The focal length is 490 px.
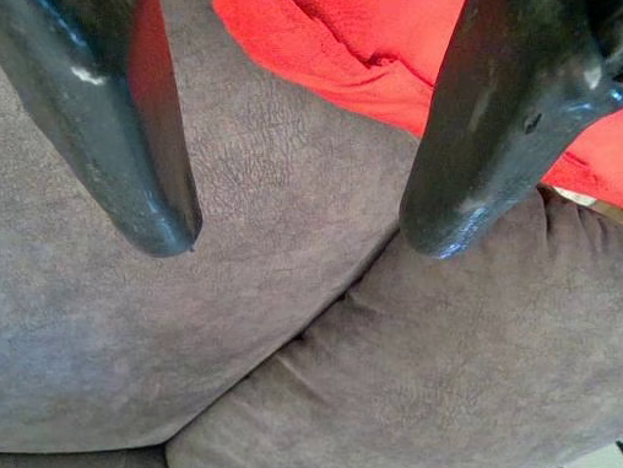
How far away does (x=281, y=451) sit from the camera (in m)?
0.459

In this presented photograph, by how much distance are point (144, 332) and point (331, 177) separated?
0.594ft

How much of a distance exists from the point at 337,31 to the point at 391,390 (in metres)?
0.297

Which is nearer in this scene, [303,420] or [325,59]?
[325,59]

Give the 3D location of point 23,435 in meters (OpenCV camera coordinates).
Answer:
(-0.282, 0.197, 0.447)

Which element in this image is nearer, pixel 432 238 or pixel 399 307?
pixel 432 238

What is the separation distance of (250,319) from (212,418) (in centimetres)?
19.5

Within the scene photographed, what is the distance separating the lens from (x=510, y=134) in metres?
0.066

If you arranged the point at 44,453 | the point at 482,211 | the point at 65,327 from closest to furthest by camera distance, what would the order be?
the point at 482,211, the point at 65,327, the point at 44,453

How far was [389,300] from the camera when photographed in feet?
1.180

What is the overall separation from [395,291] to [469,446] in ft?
0.456

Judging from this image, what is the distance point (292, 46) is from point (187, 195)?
6.9 cm

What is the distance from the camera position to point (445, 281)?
1.089 feet

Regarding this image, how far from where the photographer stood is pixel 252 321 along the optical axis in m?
0.385

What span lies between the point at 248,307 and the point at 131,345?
9.4 cm

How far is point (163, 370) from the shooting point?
0.405m

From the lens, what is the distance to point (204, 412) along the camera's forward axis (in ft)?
1.719

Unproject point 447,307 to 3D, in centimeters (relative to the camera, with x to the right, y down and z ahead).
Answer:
(9.2, 5.1, 33.3)

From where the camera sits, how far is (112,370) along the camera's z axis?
1.256 ft

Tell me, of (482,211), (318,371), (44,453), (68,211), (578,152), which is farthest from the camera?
(44,453)

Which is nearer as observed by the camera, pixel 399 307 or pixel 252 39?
pixel 252 39

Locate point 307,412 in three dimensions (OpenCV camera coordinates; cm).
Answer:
(-0.4, 15.9, 42.5)

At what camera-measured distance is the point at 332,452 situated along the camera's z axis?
426 millimetres
